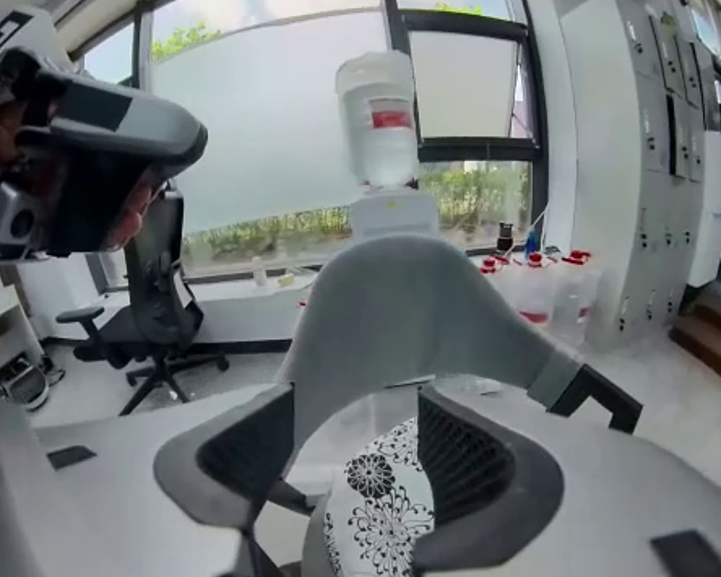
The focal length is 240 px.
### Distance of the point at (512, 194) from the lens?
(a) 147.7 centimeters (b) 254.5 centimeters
(a) 147.7 centimeters

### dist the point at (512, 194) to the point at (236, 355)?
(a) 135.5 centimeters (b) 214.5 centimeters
(b) 214.5 centimeters

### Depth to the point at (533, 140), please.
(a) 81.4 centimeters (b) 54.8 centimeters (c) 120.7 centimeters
(c) 120.7 centimeters

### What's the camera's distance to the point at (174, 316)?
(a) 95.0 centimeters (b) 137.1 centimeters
(a) 95.0 centimeters

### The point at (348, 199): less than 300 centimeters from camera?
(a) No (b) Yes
(b) Yes

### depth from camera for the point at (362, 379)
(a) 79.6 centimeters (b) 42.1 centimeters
(b) 42.1 centimeters

